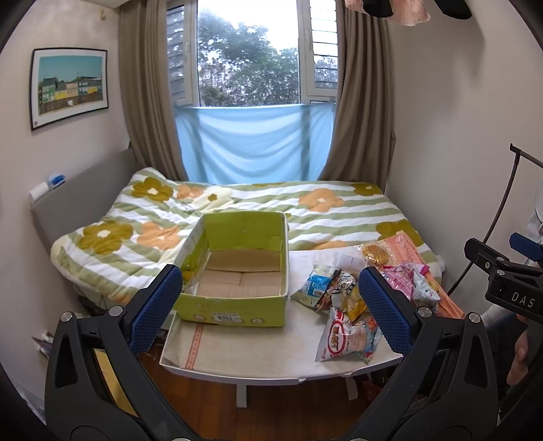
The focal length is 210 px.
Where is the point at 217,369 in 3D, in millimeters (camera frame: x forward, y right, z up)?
(309, -105, -320)

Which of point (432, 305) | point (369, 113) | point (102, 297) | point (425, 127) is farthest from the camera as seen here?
point (369, 113)

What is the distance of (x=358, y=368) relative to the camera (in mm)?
291

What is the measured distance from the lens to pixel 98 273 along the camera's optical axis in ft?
2.15

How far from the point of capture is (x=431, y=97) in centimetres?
80.5

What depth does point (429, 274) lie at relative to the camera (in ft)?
1.35

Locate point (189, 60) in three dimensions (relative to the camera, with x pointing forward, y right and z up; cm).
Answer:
(130.7, -66.2, 120.3)

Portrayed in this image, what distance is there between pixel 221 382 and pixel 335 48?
2.03 meters

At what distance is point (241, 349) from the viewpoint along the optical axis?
35.7cm

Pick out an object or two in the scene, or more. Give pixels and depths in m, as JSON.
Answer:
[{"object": "box", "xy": [238, 271], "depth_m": 0.560}, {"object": "table", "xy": [258, 353], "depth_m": 0.349}, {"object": "bed", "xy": [305, 206], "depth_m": 1.245}]

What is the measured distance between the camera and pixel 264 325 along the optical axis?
0.39 m

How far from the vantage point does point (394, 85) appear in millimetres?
1155

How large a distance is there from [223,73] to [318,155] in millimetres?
1060

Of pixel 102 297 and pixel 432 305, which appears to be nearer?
pixel 432 305

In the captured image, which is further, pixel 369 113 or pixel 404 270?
pixel 369 113

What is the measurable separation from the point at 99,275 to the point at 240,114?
147.3cm

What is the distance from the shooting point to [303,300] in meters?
0.45

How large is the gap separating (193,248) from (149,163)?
1382mm
